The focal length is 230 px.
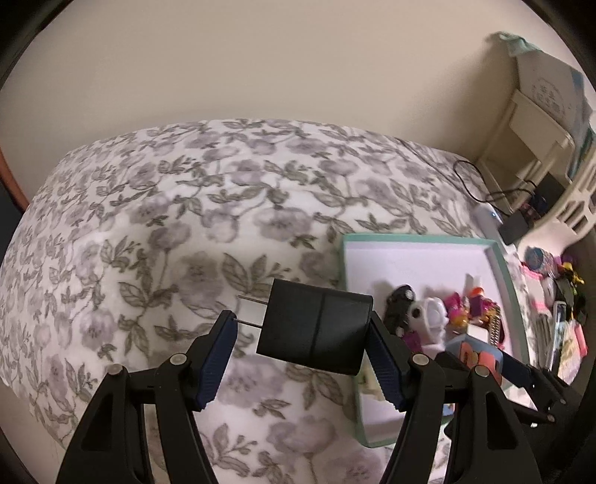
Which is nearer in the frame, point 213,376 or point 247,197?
point 213,376

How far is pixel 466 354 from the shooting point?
0.387ft

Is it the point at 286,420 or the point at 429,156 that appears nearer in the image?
the point at 286,420

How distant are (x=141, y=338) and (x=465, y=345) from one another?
31.3cm

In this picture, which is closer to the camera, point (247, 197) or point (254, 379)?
point (254, 379)

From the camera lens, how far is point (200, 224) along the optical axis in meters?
0.290

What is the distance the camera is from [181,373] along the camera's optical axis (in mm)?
63

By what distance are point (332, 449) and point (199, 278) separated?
0.793ft

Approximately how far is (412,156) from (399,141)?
0.059 meters

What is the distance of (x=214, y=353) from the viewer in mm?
77

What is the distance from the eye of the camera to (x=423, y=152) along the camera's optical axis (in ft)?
1.436

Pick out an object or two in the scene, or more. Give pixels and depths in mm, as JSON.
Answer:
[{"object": "floral bedspread", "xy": [168, 209], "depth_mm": 301}, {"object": "teal-rimmed tray", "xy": [417, 240], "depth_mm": 277}, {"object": "black plug adapter", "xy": [316, 328], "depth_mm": 101}, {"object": "black toy car", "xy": [400, 302], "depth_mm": 226}]

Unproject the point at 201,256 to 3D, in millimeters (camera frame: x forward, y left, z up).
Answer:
(267, 118, -1)

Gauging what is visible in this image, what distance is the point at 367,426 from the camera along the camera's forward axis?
0.181 m

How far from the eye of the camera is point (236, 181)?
32.6 cm

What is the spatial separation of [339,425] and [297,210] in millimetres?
271

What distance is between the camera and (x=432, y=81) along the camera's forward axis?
0.343 meters

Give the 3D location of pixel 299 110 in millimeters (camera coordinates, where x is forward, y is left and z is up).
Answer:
(439, -5, 327)
